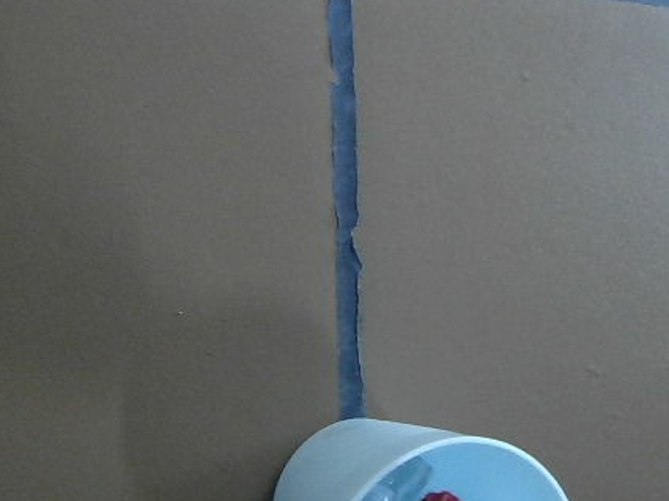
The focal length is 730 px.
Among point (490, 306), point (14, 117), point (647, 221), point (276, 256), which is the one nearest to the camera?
point (14, 117)

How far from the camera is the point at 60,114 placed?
23.9 centimetres

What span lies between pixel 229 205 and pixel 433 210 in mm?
78

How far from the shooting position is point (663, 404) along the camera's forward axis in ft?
1.017

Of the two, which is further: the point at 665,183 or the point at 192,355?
the point at 665,183

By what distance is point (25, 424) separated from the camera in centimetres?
23.5

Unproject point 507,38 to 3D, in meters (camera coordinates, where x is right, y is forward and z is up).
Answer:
(0.070, 0.290, 0.086)

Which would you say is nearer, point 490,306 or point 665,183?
point 490,306

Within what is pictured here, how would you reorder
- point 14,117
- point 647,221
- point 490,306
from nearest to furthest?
point 14,117, point 490,306, point 647,221

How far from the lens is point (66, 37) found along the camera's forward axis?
0.240 metres

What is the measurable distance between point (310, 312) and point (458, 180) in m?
0.078

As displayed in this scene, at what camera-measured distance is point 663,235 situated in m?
0.313

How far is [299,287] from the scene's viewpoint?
0.858 feet

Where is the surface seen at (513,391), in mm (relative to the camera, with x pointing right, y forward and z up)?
(71, 288, -56)

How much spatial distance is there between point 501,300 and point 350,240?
6.7 cm

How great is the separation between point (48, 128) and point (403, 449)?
0.149m

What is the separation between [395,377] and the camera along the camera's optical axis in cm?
27.2

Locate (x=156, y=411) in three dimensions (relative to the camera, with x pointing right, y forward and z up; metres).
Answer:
(-0.057, 0.246, -0.052)

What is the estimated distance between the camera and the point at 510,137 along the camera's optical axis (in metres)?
0.290

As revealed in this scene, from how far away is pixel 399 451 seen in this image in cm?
19.0

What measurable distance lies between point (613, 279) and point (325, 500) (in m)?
0.168

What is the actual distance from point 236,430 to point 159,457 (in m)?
0.026

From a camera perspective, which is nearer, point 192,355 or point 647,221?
point 192,355
